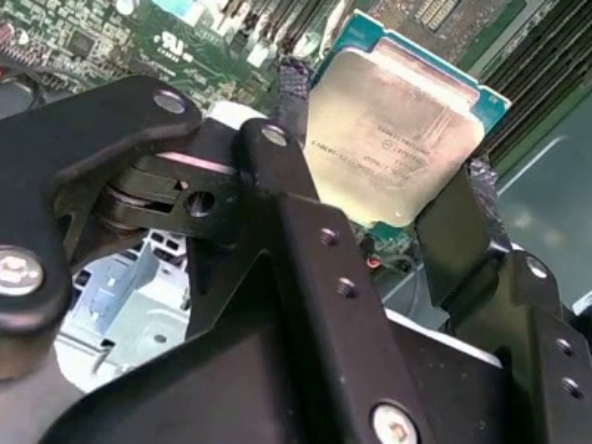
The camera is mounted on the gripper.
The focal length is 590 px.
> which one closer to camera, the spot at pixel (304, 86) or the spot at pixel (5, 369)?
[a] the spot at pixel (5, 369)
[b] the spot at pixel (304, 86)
[a] the spot at pixel (5, 369)
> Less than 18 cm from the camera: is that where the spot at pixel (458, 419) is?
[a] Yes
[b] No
[a] Yes
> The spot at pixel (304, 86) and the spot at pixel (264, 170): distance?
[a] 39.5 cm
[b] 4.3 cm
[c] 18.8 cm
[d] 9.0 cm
[b] 4.3 cm
